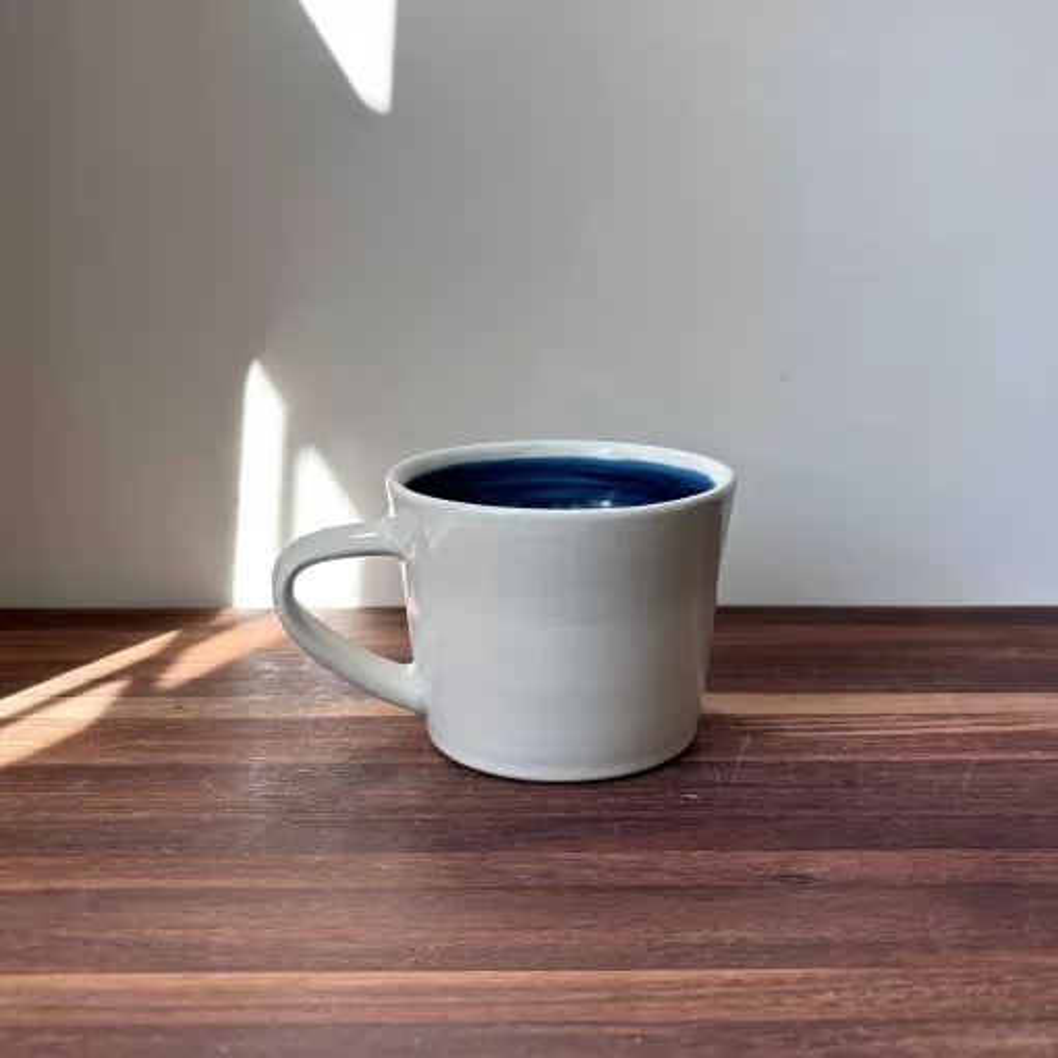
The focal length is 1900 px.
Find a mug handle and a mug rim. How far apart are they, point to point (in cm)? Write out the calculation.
Mug handle: pixel (328, 637), depth ≈ 51.5 cm
Mug rim: pixel (561, 449), depth ≈ 55.1 cm
Difference in the image plane ≈ 8.2 cm
Depth difference = 55.1 - 51.5 = 3.6 cm
Straight-line distance = √(difference in the image plane² + depth difference²) = √(8.2² + 3.6²) = 9.0 cm
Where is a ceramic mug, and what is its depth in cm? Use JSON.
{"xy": [538, 600], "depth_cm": 48.1}
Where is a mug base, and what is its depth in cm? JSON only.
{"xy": [567, 768], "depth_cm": 49.4}
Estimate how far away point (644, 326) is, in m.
0.620
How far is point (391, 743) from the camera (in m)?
0.523
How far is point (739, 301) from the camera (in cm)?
61.8
